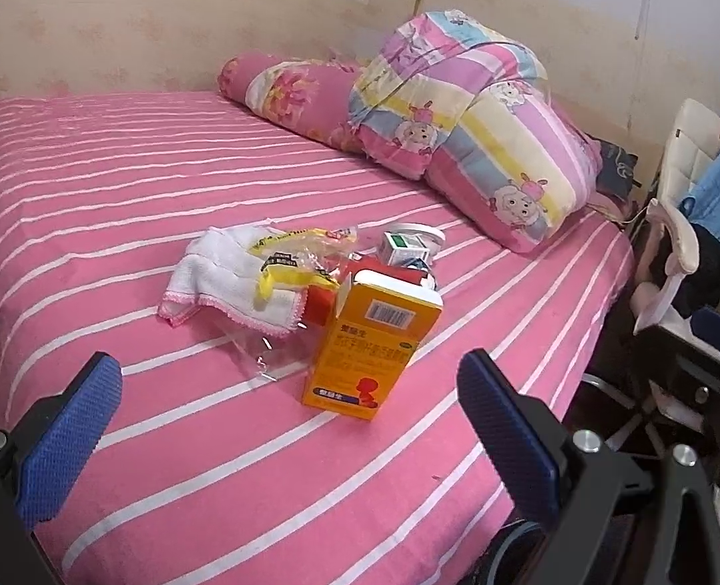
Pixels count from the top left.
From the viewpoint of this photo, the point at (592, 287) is 807 millimeters away.
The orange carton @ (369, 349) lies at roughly 326 millimeters from the camera.
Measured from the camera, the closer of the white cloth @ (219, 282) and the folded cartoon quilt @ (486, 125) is the white cloth.
